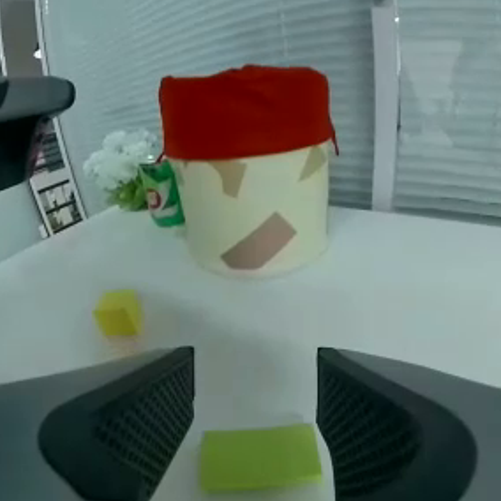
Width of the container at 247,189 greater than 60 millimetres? yes
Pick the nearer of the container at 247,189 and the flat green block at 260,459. the flat green block
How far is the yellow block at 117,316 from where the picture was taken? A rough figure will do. 201 millimetres
